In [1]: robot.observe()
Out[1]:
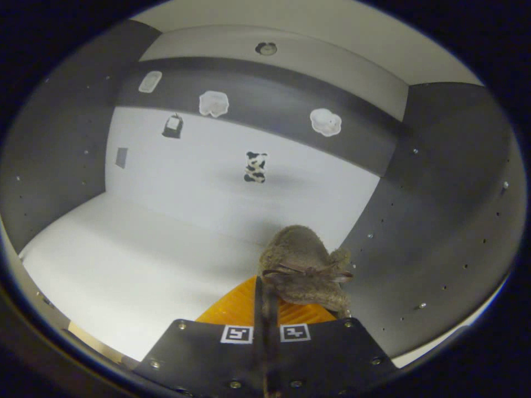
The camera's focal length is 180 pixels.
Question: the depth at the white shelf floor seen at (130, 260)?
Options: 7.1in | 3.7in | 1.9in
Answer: 7.1in

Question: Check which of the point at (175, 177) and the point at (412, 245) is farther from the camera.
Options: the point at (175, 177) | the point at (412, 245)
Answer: the point at (175, 177)

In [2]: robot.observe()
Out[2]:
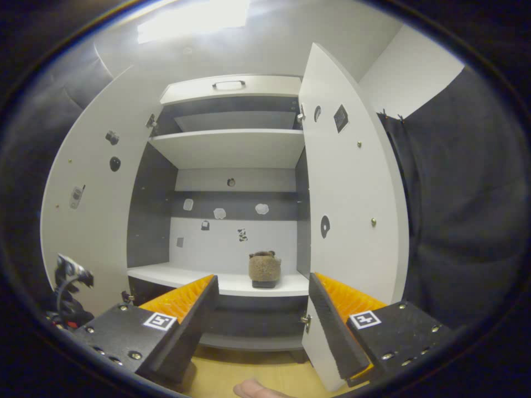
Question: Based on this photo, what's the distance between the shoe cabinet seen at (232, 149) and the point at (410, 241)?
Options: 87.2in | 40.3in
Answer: 40.3in

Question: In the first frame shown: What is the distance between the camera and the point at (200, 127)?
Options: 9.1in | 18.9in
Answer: 9.1in

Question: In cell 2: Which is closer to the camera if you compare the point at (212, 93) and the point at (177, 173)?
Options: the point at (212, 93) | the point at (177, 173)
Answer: the point at (212, 93)

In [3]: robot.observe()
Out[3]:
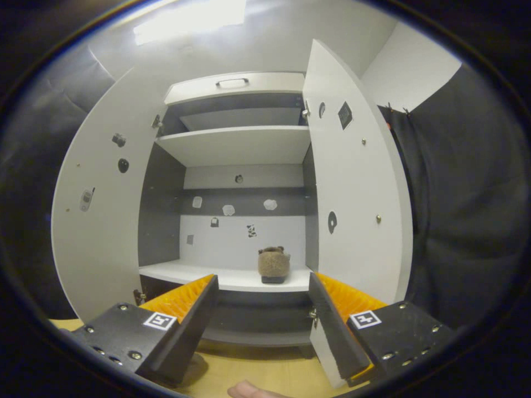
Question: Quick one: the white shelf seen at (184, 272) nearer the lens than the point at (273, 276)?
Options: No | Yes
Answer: No

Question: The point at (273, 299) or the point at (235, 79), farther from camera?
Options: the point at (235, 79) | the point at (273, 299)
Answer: the point at (273, 299)

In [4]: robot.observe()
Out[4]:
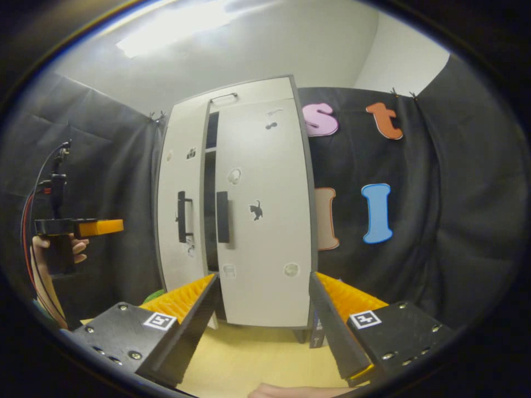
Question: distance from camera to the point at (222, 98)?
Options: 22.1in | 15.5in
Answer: 22.1in

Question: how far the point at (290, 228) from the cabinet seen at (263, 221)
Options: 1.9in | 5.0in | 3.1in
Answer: 3.1in

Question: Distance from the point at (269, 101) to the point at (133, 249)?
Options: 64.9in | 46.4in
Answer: 46.4in

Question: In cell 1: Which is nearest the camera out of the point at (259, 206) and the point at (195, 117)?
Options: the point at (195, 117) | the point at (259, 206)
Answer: the point at (195, 117)

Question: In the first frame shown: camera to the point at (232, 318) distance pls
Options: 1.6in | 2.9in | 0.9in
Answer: 2.9in

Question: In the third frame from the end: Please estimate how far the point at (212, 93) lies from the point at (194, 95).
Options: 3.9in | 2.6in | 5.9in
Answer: 2.6in

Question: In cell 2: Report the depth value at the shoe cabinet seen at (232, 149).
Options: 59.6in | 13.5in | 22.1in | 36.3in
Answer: 22.1in

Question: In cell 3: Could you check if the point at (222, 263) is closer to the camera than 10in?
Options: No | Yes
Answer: No

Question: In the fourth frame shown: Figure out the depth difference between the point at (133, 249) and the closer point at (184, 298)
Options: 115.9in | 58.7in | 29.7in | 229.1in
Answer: 29.7in

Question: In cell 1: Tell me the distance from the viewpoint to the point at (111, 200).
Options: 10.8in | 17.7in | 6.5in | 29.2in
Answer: 10.8in

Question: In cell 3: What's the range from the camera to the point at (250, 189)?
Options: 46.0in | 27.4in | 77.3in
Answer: 27.4in

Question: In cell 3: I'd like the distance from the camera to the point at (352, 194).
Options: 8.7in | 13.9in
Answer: 8.7in

